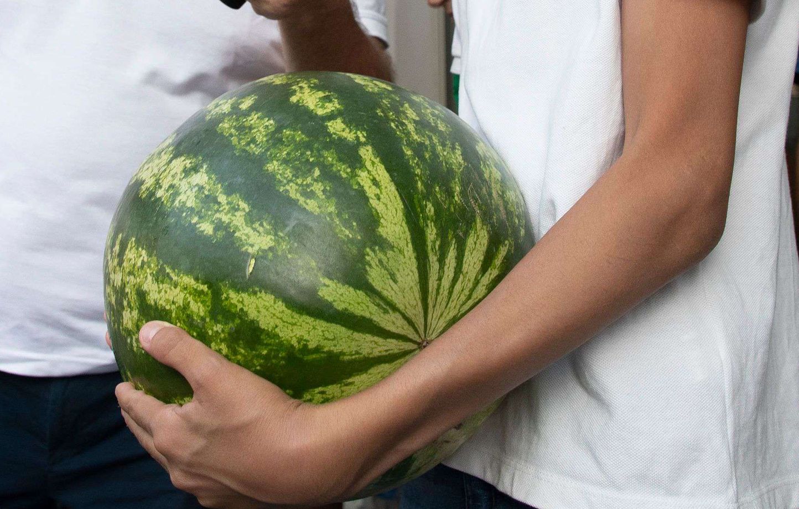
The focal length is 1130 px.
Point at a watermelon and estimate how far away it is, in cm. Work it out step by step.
Pixel: (311, 239)
Edges: (104, 271), (523, 207)
Span in pixels = sqrt((523 - 104)^2 + (271 - 207)^2) = 424 px
True span ≈ 27.0 cm
Depth = focal length * true span / span in pixels = 1130 * 27.0 / 424 = 72.0 cm
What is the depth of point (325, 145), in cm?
73.2
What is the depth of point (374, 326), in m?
0.702
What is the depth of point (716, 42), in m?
0.652
